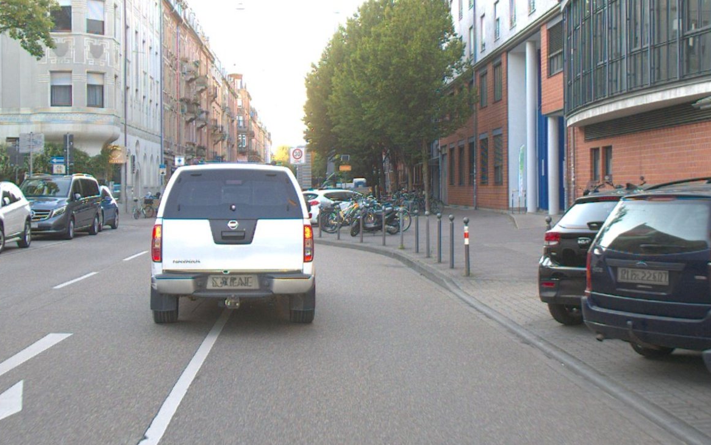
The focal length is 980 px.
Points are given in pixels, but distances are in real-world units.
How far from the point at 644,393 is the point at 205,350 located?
4.06 meters

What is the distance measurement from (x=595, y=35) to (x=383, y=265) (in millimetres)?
10628

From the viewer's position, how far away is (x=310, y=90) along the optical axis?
70.3m

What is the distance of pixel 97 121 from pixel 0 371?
146 ft

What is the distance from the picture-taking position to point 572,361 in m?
9.06

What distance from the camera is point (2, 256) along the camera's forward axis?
21.9 meters

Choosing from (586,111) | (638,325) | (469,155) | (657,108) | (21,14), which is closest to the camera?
(638,325)

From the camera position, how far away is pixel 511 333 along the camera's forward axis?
1085 centimetres

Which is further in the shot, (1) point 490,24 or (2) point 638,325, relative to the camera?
(1) point 490,24

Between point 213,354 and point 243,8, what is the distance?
1280 inches

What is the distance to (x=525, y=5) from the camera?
40.5 meters

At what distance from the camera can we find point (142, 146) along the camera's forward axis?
213 ft

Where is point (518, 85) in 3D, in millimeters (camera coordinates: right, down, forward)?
(7421, -5918, 44844)

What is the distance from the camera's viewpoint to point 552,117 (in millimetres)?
37718

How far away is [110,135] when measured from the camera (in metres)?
51.5

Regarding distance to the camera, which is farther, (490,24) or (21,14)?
(490,24)

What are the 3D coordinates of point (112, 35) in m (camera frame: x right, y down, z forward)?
(-12.85, -9.39, 51.34)

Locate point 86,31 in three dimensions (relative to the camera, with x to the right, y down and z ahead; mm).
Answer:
(-13939, -9415, 50199)

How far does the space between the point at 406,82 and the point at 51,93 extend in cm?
1897

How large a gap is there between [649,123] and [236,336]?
19.0 metres

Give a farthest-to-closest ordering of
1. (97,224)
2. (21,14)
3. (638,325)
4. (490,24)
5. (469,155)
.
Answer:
(469,155) → (490,24) → (21,14) → (97,224) → (638,325)

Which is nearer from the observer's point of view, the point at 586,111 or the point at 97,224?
the point at 586,111

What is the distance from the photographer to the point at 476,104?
172 feet
